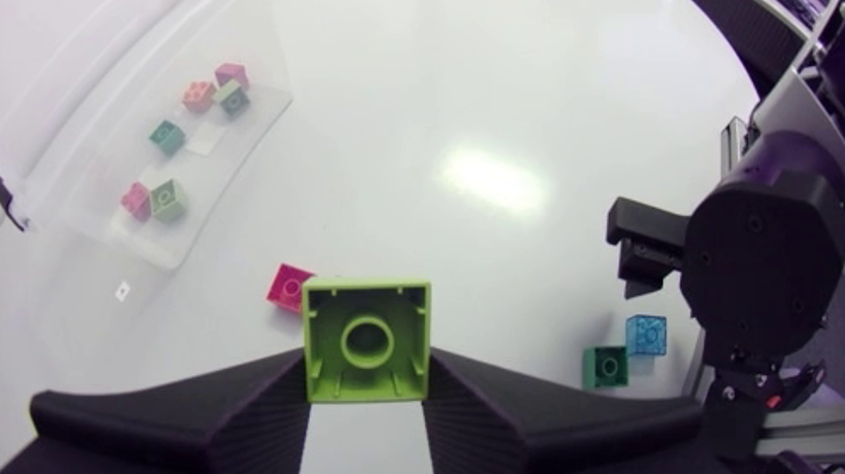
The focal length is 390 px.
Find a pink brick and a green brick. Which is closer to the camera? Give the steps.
Pink brick: pixel (135, 199), depth ~ 24.9 cm
Green brick: pixel (366, 315), depth ~ 9.9 cm
Comparison: 9.9 < 24.9
Closer: green brick
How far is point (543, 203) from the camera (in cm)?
30.9
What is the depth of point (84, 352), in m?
0.320
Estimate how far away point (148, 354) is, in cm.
31.0
